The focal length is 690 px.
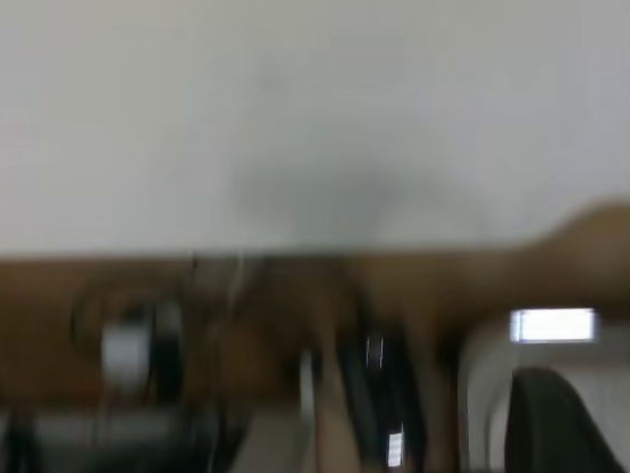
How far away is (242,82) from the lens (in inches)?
17.25

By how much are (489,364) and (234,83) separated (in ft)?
0.77

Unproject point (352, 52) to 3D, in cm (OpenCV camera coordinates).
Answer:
(2.3, -11.2, 42.9)

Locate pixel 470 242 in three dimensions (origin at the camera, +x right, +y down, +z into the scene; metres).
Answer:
(0.097, 0.004, 0.429)

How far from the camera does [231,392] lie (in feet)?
1.47

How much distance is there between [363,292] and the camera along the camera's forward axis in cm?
43.5

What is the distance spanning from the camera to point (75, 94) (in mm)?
451

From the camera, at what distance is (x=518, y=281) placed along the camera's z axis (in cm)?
42.3

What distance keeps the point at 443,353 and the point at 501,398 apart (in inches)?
1.71

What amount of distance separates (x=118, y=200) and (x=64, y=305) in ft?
0.25

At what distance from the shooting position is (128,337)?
1.477 feet

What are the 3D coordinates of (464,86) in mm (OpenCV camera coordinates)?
(91, -91, 423)

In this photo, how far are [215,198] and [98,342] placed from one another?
0.401 ft

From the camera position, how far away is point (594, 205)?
418 mm

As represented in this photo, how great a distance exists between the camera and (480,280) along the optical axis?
1.396 feet

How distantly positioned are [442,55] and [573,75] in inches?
3.10

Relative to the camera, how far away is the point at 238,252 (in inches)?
17.53

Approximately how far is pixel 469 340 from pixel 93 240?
0.25m
